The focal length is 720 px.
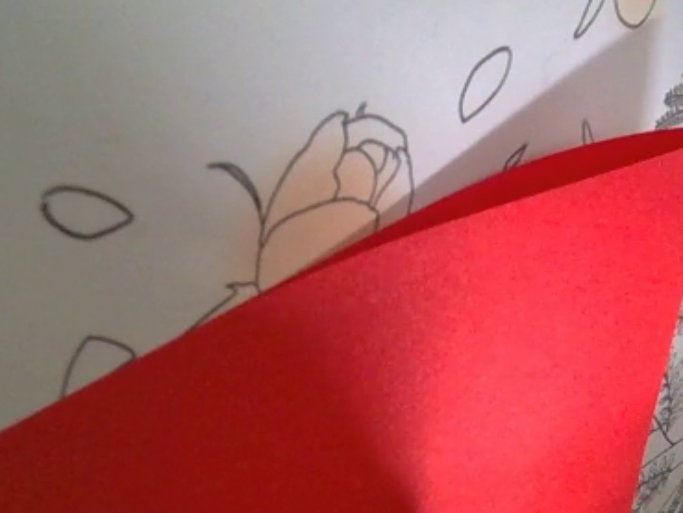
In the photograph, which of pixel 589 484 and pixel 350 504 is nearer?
pixel 350 504

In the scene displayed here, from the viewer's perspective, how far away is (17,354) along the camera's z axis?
0.168 ft

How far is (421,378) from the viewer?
76 mm

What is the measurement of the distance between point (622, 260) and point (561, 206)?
0.052 feet

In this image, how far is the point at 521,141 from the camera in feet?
0.25

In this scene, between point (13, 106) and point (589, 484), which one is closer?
point (13, 106)

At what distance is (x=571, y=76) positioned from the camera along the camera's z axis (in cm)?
7.9

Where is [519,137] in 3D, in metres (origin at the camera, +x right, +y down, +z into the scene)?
(0.019, -0.013, 0.077)

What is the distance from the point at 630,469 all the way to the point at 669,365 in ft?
0.08

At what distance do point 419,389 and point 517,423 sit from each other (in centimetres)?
2.0

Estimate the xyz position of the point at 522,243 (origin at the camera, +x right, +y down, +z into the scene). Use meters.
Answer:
(0.020, -0.001, 0.078)

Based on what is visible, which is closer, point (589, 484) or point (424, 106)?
point (424, 106)

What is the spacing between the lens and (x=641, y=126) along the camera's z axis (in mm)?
92

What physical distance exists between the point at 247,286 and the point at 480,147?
0.03m

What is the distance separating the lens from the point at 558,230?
0.262 feet

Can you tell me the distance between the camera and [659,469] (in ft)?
0.46

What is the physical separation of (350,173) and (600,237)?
1.44 inches

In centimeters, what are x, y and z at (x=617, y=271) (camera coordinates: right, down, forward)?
(3.5, 0.2, 8.9)

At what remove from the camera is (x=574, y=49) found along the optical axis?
0.256 ft

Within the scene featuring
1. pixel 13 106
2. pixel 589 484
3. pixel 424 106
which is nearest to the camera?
pixel 13 106

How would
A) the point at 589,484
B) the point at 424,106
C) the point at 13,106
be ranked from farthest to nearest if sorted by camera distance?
the point at 589,484, the point at 424,106, the point at 13,106

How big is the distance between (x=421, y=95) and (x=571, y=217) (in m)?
0.03

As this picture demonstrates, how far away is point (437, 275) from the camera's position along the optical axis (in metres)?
0.07
